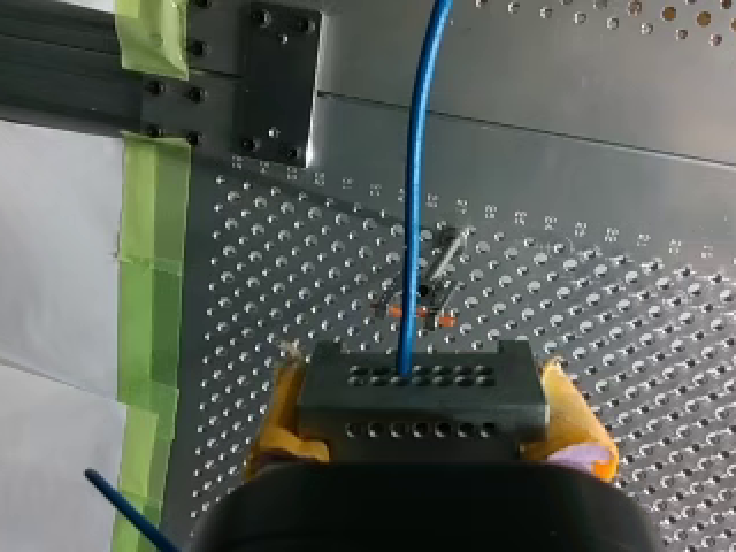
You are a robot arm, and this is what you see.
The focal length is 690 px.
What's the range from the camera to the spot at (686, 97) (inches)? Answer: 16.3 inches
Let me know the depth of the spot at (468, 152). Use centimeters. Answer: 45.3 centimeters
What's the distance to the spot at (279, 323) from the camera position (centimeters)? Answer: 51.7 centimeters
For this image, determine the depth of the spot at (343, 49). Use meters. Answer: 0.455 meters
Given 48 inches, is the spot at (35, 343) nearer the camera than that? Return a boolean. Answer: true
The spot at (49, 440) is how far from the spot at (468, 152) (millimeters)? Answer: 428 millimeters
